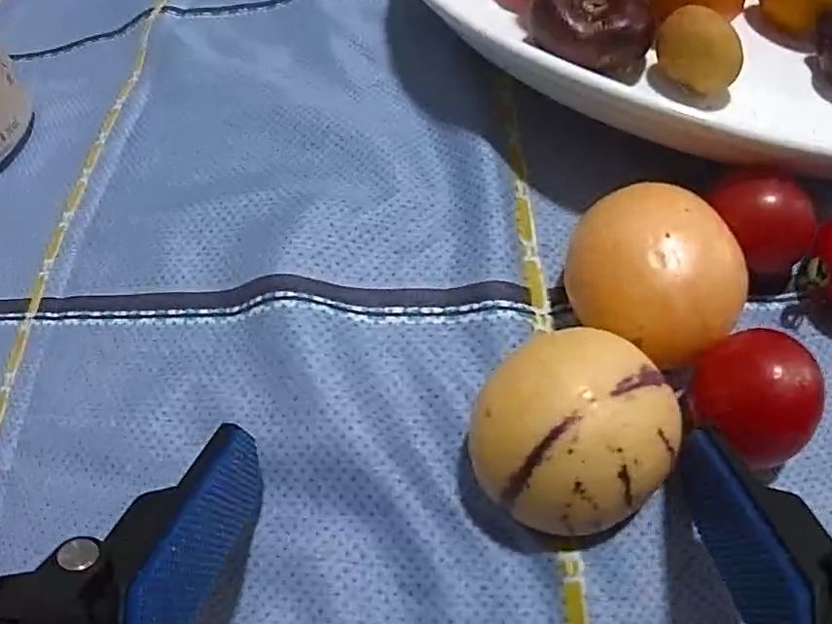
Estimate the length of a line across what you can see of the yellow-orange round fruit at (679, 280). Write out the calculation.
Physical span ≈ 4.3 cm
Edge pixels: (575, 225), (741, 314)
Span in the image = √((741 - 575)² + (314 - 225)²) = 188 px
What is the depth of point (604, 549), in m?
0.111
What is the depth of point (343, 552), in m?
0.113
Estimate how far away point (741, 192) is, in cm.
13.9
